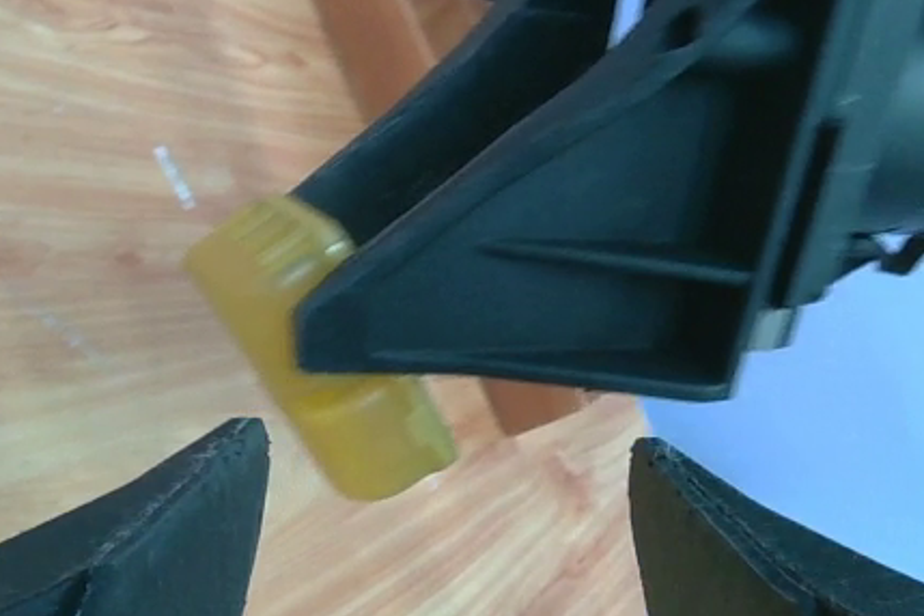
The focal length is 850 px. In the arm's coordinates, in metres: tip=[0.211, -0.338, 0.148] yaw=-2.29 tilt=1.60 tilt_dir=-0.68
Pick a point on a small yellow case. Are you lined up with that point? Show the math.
Small yellow case: at (378, 436)
Where the gripper would land if it went straight down: (368, 487)
Gap right in the picture ≈ -0.005 m
Gap up in the picture ≈ 0.007 m
Picture right, in the arm's axes = (cos(yaw), sin(yaw)) = (cos(-2.29), sin(-2.29)) = (-0.659, -0.752)
Picture up, in the arm's axes = (-sin(yaw), cos(yaw)) = (0.752, -0.659)
Move = gap right × picture right + gap up × picture up = -0.005 × (-0.659, -0.752) + 0.007 × (0.752, -0.659) = (0.009, -0.001) m
New position = tip + move = (0.211, -0.338) + (0.009, -0.001) = (0.220, -0.339) m
Distance to move = √(0.009² + (-0.001)²) = 0.009 m
Lined up (within 0.02 m)? 0.009 < 0.02, so yes
